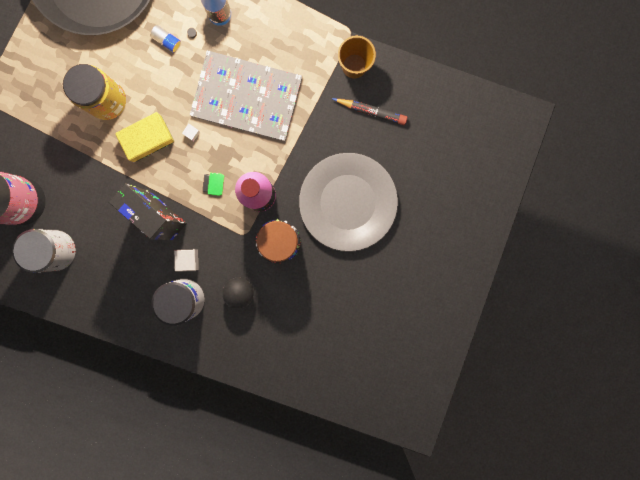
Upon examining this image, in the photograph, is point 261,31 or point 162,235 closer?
point 162,235

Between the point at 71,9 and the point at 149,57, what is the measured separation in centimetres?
16.7

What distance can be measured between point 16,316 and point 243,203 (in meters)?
0.72

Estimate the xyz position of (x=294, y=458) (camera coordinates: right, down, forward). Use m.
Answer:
(-0.045, 0.389, 1.322)

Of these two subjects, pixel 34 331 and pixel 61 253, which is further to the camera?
pixel 34 331

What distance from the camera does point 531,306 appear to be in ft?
6.74

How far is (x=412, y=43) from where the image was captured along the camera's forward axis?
2.06 meters

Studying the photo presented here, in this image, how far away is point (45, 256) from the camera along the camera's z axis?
1257 millimetres

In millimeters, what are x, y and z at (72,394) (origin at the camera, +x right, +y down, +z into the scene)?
(-413, 258, 1238)

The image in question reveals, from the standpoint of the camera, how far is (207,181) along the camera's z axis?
1.36 m

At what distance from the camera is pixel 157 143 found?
1.33 metres

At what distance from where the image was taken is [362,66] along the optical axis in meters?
1.37

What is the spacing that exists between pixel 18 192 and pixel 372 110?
0.63 metres

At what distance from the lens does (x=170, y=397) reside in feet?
4.70

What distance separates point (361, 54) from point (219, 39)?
0.863 feet

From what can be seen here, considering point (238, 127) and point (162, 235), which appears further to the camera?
point (238, 127)

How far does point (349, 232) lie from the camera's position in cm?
136.1
